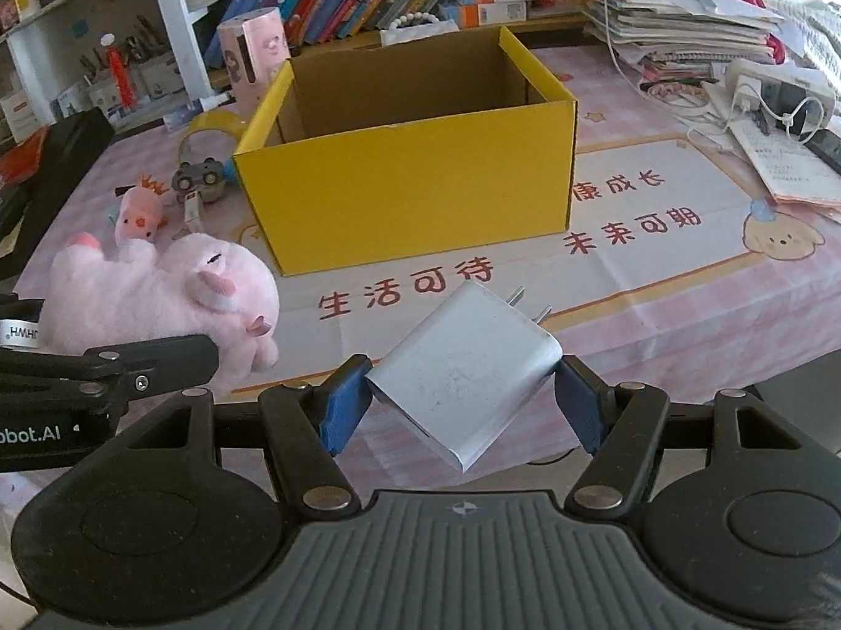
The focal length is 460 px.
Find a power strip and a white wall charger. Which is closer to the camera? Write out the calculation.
Power strip: pixel (780, 92), depth ≈ 47.9 cm
White wall charger: pixel (472, 369), depth ≈ 12.7 cm
Compare the depths: 12.7 < 47.9
Closer: white wall charger
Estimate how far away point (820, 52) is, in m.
0.81
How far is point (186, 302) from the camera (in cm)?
14.0
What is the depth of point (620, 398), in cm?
9.3
